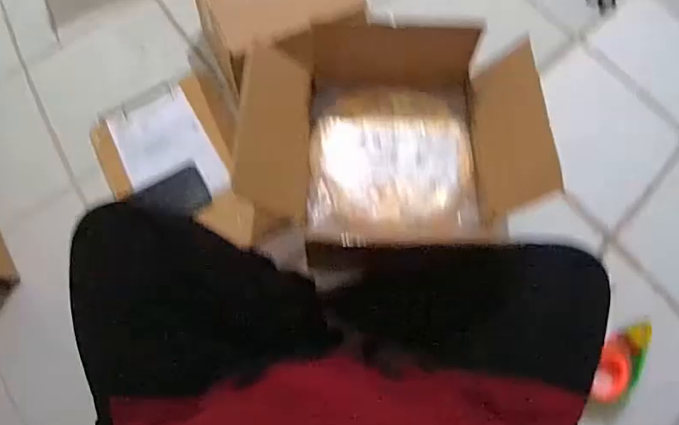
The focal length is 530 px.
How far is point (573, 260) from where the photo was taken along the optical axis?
0.58m

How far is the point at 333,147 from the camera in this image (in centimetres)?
66.8

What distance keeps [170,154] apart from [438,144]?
416 millimetres

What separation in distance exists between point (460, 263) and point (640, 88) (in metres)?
0.58

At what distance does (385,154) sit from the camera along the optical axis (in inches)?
26.13

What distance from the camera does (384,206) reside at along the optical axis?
0.64 m

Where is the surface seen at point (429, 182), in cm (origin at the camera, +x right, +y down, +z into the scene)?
(11.2, -3.7, 65.2)

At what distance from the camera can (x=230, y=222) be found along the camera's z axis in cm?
76.0

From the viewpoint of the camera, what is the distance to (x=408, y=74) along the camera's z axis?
1488mm

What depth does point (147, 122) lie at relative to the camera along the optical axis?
2.709 ft

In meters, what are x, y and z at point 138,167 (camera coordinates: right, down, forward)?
(-0.318, -0.060, 0.797)

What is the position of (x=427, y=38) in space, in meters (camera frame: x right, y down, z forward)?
(0.262, -0.511, 1.491)

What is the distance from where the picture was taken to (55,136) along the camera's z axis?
2.635 feet

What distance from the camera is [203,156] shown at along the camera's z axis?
31.89 inches
